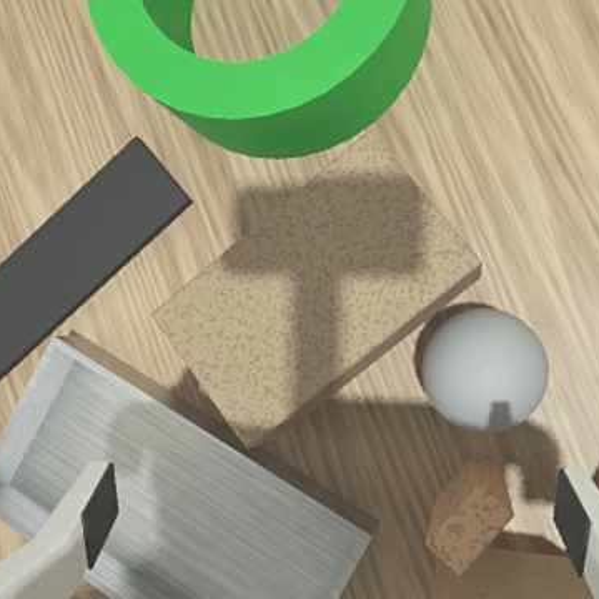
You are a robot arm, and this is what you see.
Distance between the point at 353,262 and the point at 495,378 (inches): 2.1 inches
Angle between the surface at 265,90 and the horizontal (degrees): 0°
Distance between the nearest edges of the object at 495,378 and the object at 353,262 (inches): 0.2 inches
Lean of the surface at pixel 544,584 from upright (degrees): 0°
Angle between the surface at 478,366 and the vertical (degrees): 83°
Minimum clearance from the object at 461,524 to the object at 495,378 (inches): 0.3 inches
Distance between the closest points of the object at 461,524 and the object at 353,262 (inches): 1.8 inches
